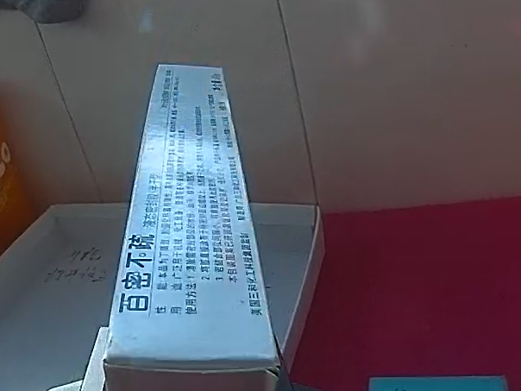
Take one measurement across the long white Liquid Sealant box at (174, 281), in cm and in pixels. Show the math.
Real size ≈ 2.7 cm
Opposite edges: (118, 274), (265, 293)
Apparent size = √((265 − 118)² + (293 − 274)²) = 148 px
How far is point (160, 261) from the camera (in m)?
0.10
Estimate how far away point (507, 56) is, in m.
0.33
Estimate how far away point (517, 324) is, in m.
0.28
